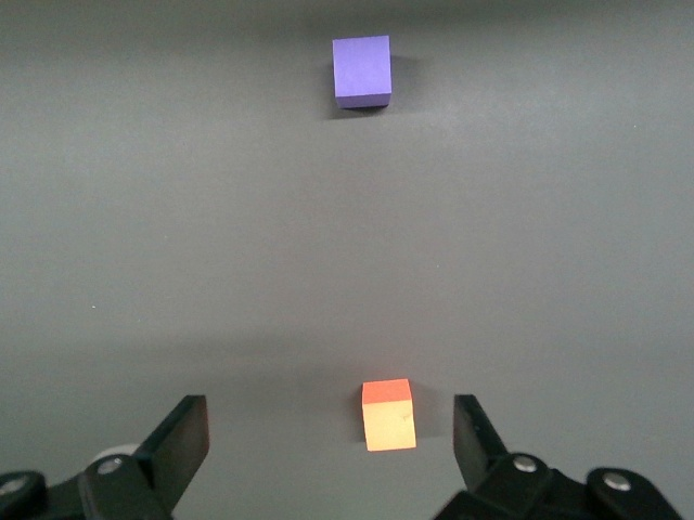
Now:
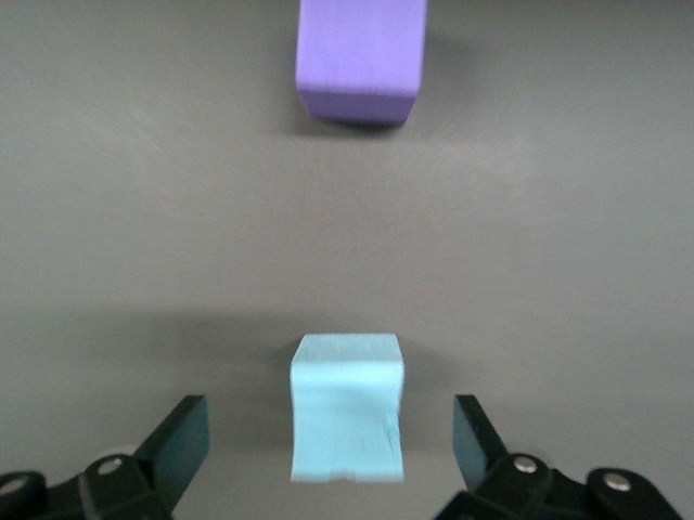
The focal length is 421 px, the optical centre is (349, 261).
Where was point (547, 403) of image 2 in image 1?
[479, 241]
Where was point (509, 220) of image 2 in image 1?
[448, 148]
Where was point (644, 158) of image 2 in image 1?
[515, 107]
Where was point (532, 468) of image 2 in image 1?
on the gripper
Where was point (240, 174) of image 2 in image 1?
[308, 142]
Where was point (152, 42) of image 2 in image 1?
[256, 81]
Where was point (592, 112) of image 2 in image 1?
[485, 86]
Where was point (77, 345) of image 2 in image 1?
[237, 240]
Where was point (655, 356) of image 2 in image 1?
[533, 210]
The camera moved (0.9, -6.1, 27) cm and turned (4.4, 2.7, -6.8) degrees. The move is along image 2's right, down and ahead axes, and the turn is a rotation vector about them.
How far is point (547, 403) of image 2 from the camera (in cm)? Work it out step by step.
In image 1: (479, 241)
Lens distortion: small
Corrected for the turn = (479, 241) rotated by (-4.4, -2.7, 6.8) degrees = (457, 288)
Parallax in y = 288 - 403 = -115 px
Pixels from centre = 288 - 261 = 27 px
Depth = (focal length · move down - pixels from centre · move ahead) / parallax = (421 · (-6.1) - 27 · 27) / (-115) = (-2568.1 - 729) / (-115) = -3297.1 / (-115) = 28.7 cm
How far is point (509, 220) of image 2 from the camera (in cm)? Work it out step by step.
In image 1: (448, 148)
Lens distortion: small
Corrected for the turn = (448, 148) rotated by (-4.4, -2.7, 6.8) degrees = (436, 194)
Parallax in x = 436 - 509 = -73 px
Pixels from centre = 436 - 349 = 87 px
Depth = (focal length · move right - pixels from centre · move ahead) / parallax = (421 · 0.9 - 87 · 27) / (-73) = (378.9 - 2349) / (-73) = -1970.1 / (-73) = 27.0 cm
